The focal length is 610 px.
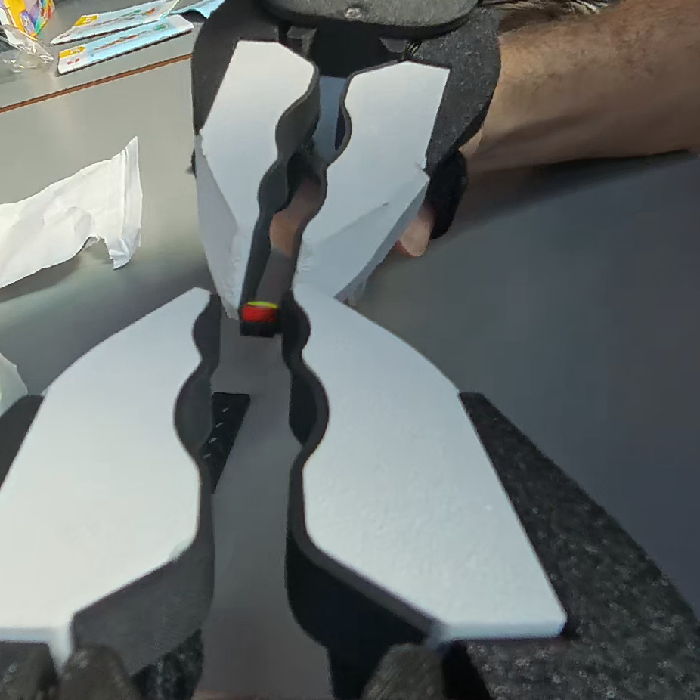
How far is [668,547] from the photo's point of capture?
0.19m

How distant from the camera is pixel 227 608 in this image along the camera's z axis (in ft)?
0.61

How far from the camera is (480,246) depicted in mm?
308

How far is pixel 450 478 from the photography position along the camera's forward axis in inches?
3.29

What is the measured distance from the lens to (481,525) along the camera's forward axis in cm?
7.8

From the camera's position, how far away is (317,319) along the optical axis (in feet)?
0.37

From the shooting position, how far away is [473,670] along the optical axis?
0.06 m

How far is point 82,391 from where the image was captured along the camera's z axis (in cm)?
9.1

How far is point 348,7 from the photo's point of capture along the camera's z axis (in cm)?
18.8
